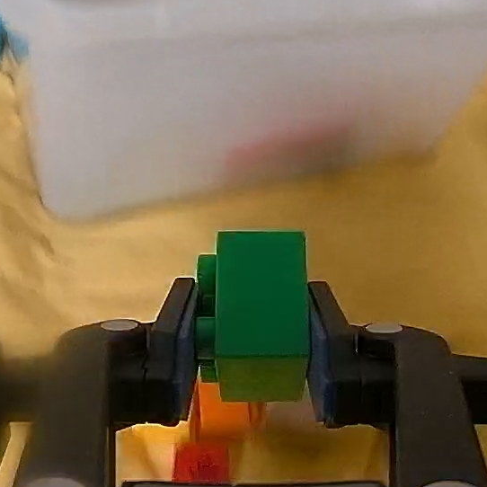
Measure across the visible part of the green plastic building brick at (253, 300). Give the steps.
Real size ≈ 3.7 cm
Opposite edges: (253, 231), (253, 402)
Size in the image = 402 - 231 = 171 px
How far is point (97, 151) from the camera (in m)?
0.280
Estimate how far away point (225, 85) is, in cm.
27.3
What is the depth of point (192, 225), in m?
0.322
